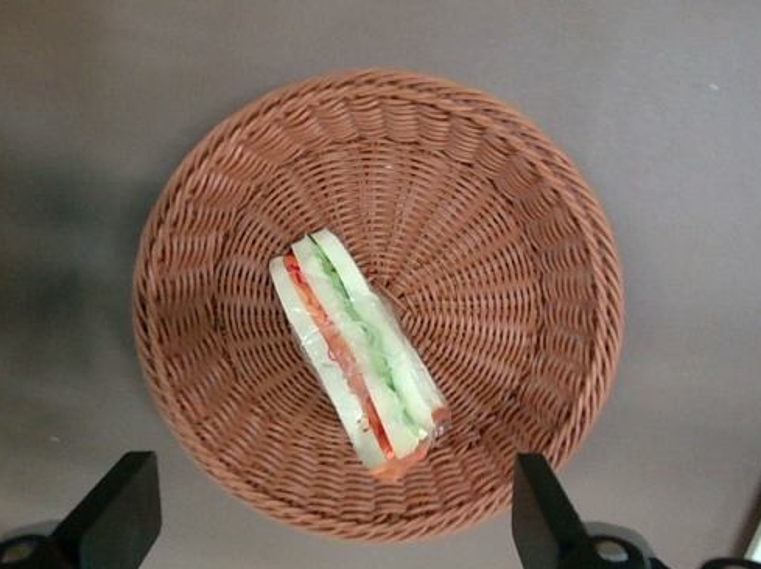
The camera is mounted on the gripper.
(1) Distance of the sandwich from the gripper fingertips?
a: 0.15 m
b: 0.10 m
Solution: a
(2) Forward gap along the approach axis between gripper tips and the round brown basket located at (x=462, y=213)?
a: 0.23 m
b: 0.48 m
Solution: a
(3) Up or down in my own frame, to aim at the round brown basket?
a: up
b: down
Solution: a
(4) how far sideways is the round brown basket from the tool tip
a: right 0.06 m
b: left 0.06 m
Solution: a
